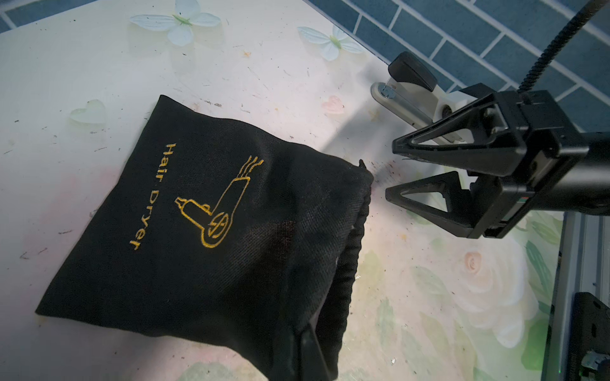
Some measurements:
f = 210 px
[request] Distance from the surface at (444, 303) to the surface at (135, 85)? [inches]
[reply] approx 17.0 in
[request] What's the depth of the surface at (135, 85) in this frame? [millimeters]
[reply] About 256 mm from the camera.
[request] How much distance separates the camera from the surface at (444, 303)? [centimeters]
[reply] Looks like 24.0 cm.
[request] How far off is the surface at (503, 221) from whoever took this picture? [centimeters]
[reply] The surface at (503, 221) sits about 17.3 cm away.
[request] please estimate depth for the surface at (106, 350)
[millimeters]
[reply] Approximately 168 mm.
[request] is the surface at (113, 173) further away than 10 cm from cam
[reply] yes
